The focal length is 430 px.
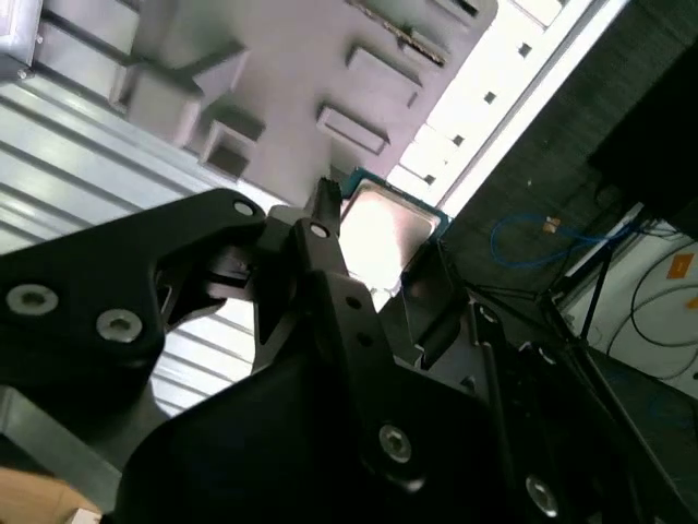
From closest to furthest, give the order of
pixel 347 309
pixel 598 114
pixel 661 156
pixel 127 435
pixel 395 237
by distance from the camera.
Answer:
pixel 127 435, pixel 347 309, pixel 395 237, pixel 661 156, pixel 598 114

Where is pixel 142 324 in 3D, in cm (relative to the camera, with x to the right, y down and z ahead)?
(-3.2, 1.0, 6.7)

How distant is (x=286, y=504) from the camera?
2.22 inches

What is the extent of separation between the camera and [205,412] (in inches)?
2.47

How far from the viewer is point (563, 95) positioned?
1.142 m

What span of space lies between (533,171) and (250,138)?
1.143m

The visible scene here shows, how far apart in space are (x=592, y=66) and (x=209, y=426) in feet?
4.374

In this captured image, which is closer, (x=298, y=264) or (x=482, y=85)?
(x=298, y=264)

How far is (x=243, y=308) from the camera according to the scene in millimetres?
449

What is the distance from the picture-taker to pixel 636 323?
1369 millimetres

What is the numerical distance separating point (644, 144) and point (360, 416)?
52.40 inches

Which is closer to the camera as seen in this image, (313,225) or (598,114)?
(313,225)

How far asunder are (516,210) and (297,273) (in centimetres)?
134.5

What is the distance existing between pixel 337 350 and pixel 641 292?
152.2 centimetres

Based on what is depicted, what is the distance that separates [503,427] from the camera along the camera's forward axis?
0.076m

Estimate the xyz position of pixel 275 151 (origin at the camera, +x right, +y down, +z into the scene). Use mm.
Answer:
(-60, -89, 353)

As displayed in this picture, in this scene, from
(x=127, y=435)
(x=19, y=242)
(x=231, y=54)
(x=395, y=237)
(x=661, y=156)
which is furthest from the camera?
(x=661, y=156)

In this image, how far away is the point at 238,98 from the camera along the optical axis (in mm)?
331

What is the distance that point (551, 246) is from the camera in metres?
1.388

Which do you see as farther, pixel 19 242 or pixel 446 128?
pixel 19 242

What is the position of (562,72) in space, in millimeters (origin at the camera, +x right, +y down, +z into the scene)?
(163, -142, 326)

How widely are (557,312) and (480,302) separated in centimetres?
127.3

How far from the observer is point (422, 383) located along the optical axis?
84 millimetres
